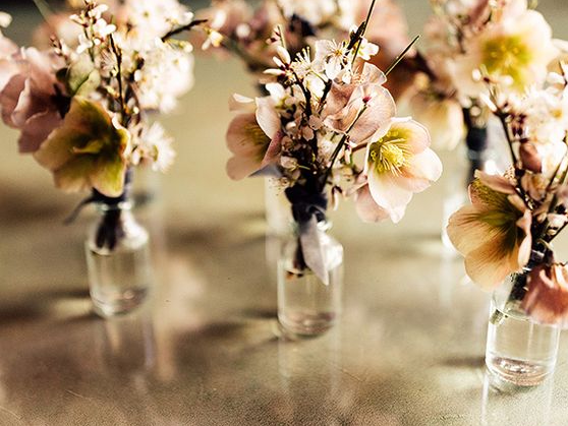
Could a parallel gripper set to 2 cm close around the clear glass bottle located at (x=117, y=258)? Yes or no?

No.

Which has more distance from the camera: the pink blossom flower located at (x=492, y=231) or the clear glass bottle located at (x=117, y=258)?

The clear glass bottle.

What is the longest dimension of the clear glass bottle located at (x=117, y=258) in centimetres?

Around 6.6 cm.

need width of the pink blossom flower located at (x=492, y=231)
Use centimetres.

Around 5.5 cm.

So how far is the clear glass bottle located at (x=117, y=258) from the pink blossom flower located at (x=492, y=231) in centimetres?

Around 23.9 cm.

